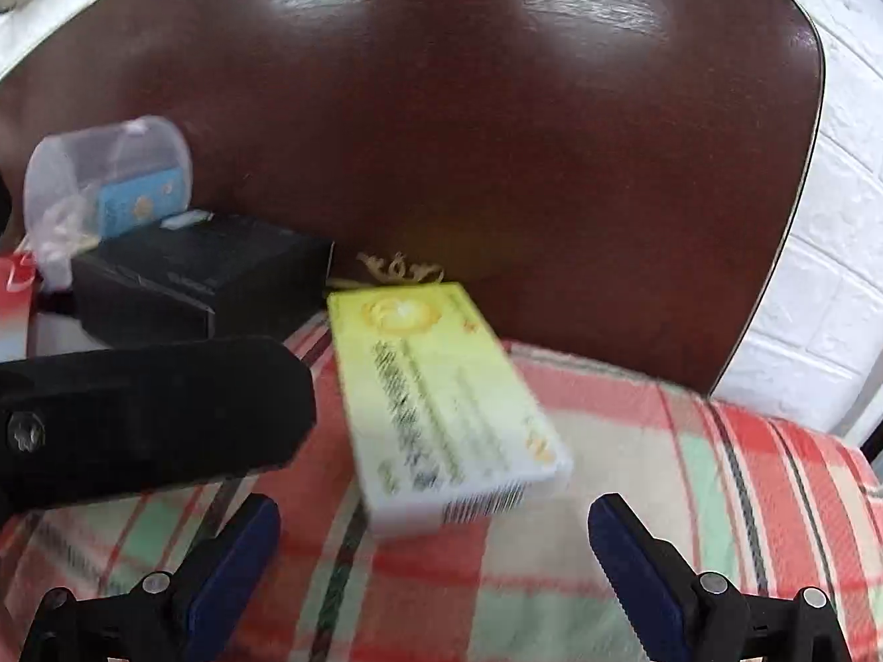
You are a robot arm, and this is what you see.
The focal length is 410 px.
> Could you tell me whether the yellow carton at (450, 434) would fit into a gap 3 centimeters wide? Return a boolean.
false
> How far off is the yellow carton at (450, 434) from whoever took this picture? I need it in centimeters. Round it.
about 14 centimeters
> Can you tell me whether the black box at (229, 275) or the plaid blanket at (476, 655) is closer to the camera?
the plaid blanket
> Guess how far the brown headboard at (576, 119) is from the lens. I need it in centimeters. Round it.
about 14 centimeters
